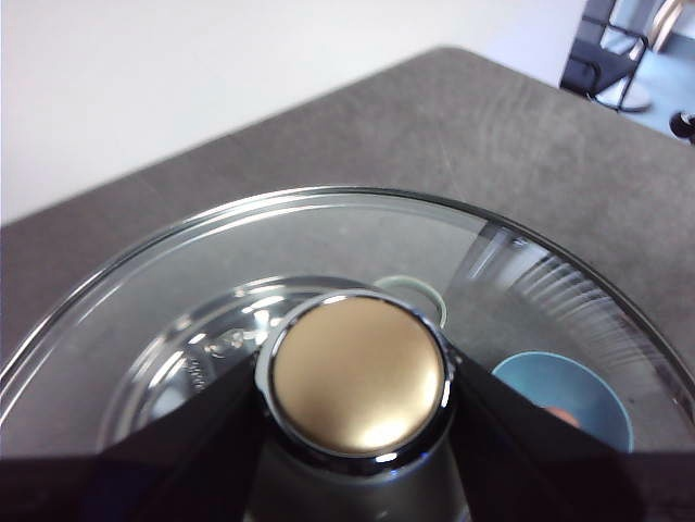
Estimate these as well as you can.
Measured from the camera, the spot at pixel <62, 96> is 60.5 centimetres away.
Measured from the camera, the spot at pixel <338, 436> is 9.0 centimetres away.
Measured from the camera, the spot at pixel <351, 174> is 73.9 centimetres away.
